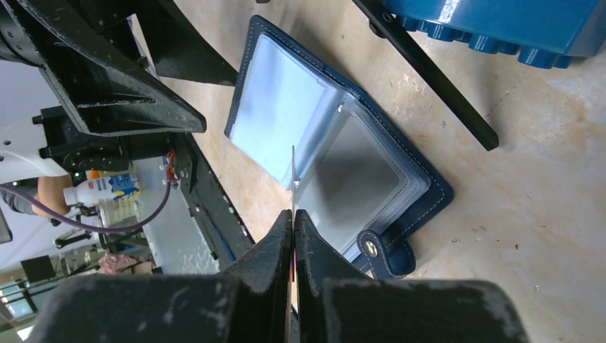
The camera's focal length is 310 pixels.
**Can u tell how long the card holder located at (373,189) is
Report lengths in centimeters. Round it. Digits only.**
15

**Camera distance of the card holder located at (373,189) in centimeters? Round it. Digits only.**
17

